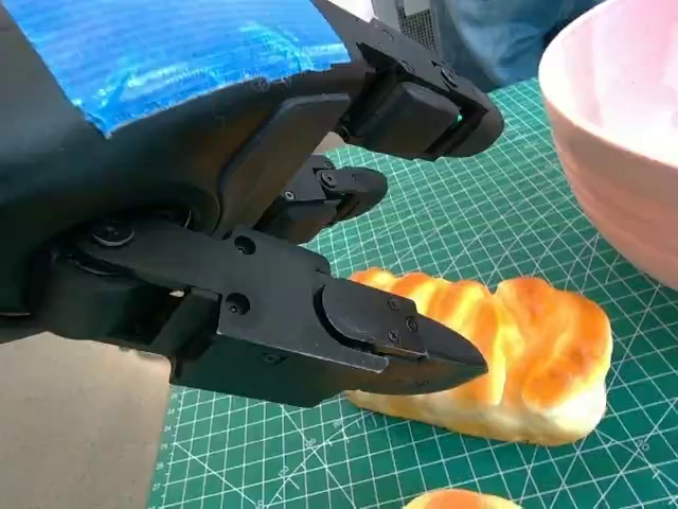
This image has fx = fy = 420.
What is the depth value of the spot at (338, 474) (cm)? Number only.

17.4

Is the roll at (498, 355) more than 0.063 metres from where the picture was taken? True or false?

True

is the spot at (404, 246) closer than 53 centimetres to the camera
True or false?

True

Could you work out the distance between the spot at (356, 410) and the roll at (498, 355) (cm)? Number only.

7.3

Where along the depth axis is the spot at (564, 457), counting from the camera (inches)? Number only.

6.0

